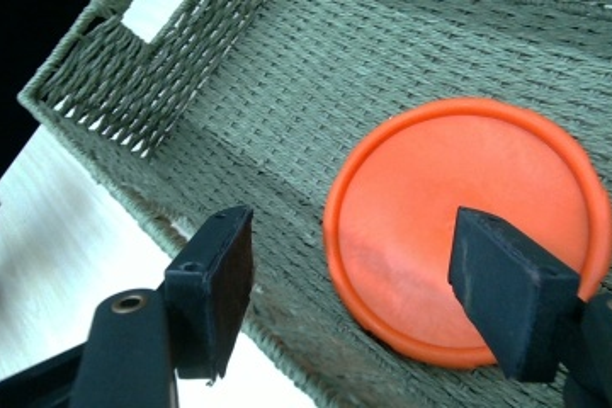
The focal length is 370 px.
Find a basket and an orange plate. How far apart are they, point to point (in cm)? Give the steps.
Basket: pixel (211, 118), depth ≈ 34.0 cm
Orange plate: pixel (470, 152), depth ≈ 21.6 cm
Offset across the image ≈ 19.2 cm
Depth offset = 34.0 - 21.6 = 12.4 cm
Straight-line distance = sqrt(offset across the image^2 + depth offset^2) = sqrt(19.2^2 + 12.4^2) = 22.9 cm
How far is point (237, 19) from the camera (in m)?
0.34
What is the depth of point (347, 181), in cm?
23.8
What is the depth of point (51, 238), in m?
0.39
